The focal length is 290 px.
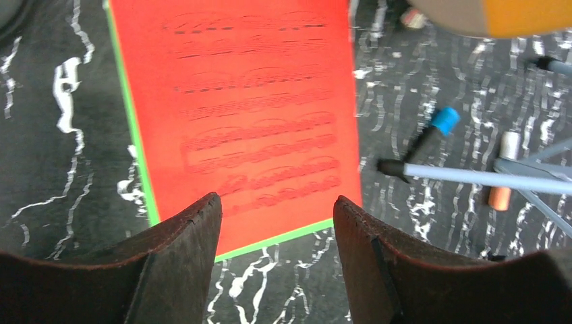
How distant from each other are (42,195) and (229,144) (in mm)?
141

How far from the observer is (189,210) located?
0.383ft

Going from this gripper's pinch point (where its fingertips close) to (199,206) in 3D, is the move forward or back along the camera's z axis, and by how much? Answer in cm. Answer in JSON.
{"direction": "back", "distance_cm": 2.8}

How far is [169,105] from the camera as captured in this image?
9.10 inches

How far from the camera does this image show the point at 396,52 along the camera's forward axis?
1.051 feet

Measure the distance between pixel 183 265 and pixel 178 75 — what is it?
7.05 inches

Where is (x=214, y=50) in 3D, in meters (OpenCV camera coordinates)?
(-0.054, -0.094, 0.239)

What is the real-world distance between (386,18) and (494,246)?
0.411m

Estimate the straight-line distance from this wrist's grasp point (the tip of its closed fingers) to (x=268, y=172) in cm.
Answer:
12.9

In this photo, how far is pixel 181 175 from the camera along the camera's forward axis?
244 mm

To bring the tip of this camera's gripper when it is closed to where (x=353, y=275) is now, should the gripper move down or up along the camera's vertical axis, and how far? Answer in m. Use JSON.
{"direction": "down", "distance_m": 0.023}

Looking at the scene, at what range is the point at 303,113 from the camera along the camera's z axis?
0.283m

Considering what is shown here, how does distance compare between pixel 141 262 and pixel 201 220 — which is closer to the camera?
pixel 141 262

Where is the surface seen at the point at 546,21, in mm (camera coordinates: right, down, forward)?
(189, -102, 206)

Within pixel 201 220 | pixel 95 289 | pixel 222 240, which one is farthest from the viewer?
pixel 222 240

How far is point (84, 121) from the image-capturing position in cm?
20.8

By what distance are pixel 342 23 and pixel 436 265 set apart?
0.280m

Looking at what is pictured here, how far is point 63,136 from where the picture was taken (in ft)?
0.672

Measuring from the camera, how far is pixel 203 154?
0.816 ft

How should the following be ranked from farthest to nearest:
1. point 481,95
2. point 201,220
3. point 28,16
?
point 481,95
point 28,16
point 201,220

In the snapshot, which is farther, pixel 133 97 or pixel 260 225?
pixel 260 225

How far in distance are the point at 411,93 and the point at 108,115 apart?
0.312 m

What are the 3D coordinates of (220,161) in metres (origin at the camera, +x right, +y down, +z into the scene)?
(-0.052, -0.003, 0.256)

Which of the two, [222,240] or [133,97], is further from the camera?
[222,240]

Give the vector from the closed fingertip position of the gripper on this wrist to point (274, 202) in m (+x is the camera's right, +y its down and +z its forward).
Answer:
(-0.003, 0.019, 0.137)

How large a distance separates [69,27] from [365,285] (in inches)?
9.42

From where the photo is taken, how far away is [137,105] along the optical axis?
221 millimetres
